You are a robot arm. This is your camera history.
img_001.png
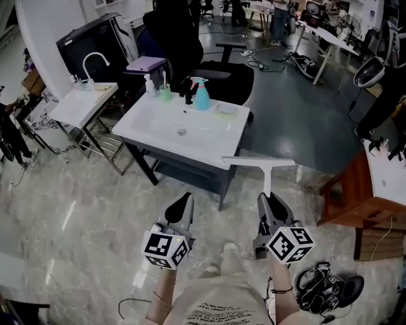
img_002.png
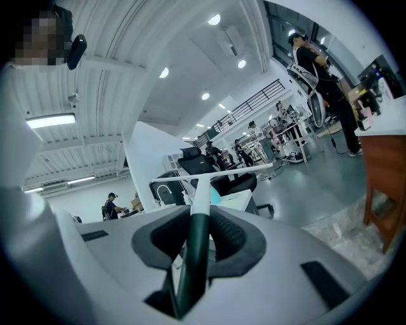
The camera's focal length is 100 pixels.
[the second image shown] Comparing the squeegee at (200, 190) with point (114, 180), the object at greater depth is point (114, 180).
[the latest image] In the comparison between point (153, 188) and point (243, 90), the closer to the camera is point (153, 188).
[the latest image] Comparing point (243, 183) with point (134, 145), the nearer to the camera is point (243, 183).
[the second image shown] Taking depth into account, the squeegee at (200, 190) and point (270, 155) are 3.46 meters apart.
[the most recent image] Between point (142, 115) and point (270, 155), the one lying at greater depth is point (142, 115).
